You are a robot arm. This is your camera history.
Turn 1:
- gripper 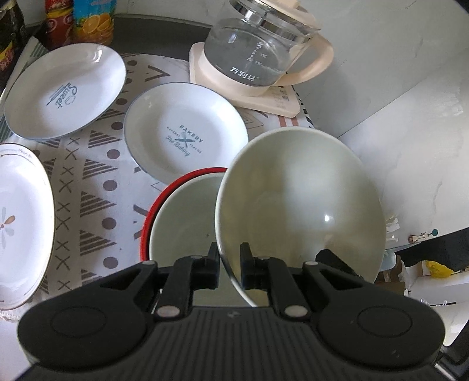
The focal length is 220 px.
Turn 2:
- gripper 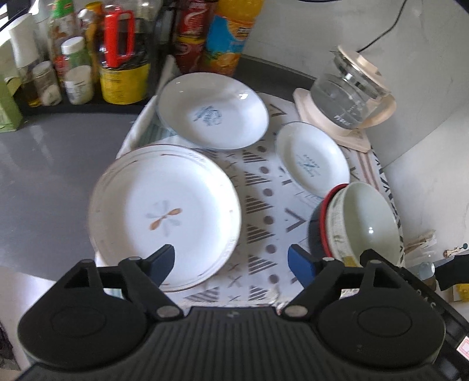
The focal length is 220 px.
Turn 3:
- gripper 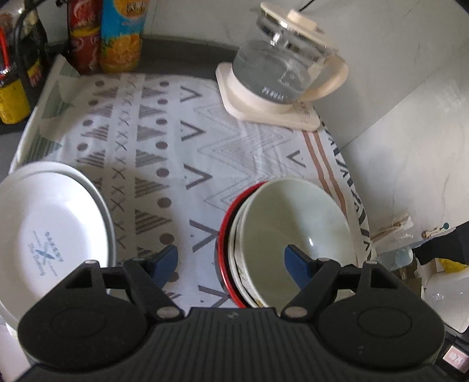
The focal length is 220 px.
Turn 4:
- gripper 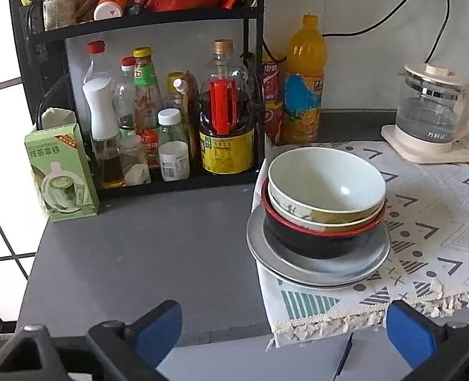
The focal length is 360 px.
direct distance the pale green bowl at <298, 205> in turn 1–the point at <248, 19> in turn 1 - 24 cm
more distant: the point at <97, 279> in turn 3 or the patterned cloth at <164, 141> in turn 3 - the patterned cloth at <164, 141> in turn 3
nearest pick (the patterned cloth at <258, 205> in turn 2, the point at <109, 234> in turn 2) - the point at <109, 234> in turn 2
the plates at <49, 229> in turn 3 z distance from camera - 19 cm
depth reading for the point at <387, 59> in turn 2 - 41 cm
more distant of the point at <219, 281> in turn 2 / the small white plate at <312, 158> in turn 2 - the small white plate at <312, 158> in turn 2
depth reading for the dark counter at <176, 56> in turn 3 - 37 cm
